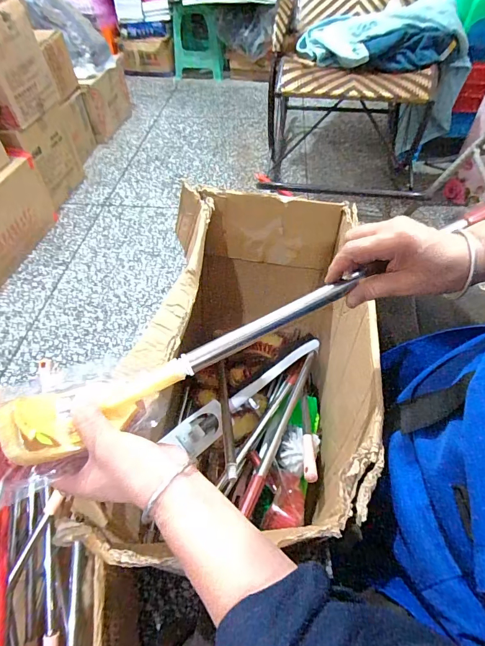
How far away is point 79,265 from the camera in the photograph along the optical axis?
1257 mm

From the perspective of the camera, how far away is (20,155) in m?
1.255

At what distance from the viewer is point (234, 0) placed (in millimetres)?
1976

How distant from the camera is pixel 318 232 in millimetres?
654

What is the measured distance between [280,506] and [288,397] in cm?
22.1

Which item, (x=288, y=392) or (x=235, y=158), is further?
(x=235, y=158)

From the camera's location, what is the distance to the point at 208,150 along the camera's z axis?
5.791 ft

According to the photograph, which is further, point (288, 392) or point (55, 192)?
point (55, 192)

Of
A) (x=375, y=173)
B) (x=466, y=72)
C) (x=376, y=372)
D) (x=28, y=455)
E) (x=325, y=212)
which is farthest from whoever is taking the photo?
(x=375, y=173)

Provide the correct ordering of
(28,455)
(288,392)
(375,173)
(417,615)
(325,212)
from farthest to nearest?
(375,173)
(288,392)
(325,212)
(417,615)
(28,455)

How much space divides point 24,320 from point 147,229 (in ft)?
1.753

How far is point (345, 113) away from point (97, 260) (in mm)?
1516

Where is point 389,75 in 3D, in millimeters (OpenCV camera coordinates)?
(448, -753, 1102)

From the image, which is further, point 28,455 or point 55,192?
point 55,192

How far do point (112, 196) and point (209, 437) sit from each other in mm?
1225

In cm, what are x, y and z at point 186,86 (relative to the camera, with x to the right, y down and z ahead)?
(-35.6, -150.1, 230.1)

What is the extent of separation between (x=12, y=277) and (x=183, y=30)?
192.1 centimetres

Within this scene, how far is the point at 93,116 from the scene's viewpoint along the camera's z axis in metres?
1.717

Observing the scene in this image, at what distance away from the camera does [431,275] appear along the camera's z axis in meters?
0.312

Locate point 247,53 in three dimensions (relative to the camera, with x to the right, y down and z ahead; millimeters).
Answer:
(32, -1626, 2184)

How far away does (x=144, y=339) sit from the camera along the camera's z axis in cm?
46.0

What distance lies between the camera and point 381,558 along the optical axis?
1.240ft

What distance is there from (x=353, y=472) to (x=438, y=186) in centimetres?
127.5
